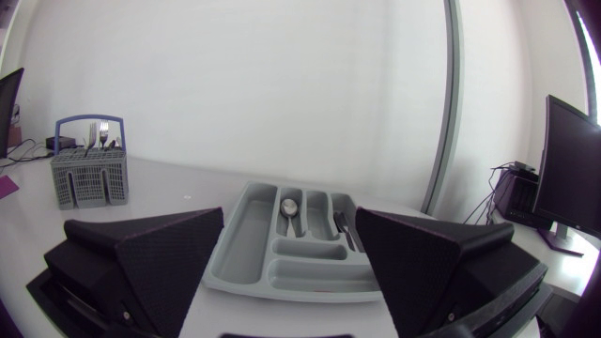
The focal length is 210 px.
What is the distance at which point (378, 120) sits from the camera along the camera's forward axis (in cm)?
79.6

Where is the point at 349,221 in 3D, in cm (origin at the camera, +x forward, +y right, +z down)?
(50.8, 14.5, 15.8)

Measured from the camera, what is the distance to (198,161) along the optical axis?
31.52 inches

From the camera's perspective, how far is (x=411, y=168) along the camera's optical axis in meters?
0.846

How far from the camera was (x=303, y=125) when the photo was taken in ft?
2.588

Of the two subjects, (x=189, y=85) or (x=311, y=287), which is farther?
(x=189, y=85)

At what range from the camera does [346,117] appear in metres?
0.789

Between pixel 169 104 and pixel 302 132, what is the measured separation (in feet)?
1.813

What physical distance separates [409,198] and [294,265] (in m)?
0.798

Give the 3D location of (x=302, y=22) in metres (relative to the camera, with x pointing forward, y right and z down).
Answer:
(0.701, 0.042, -0.524)

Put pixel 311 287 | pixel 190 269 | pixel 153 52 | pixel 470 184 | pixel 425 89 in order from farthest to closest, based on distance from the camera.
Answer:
pixel 470 184 > pixel 425 89 > pixel 153 52 > pixel 311 287 > pixel 190 269

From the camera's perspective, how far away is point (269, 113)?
774 millimetres

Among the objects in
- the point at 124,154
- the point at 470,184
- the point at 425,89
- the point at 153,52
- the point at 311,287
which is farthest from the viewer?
the point at 470,184

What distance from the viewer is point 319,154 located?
2.673 feet

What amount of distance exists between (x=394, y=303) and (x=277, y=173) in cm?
76.9

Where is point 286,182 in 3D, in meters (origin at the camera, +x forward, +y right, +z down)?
(0.790, -0.019, 0.090)

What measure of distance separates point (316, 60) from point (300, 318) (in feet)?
2.552

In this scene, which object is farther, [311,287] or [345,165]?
[345,165]

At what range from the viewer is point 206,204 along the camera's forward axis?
51.4 centimetres

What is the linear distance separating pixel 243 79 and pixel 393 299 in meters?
0.795

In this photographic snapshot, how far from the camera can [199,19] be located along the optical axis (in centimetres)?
67.4

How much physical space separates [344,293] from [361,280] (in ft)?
0.248

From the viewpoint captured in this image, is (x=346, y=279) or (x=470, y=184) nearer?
(x=346, y=279)
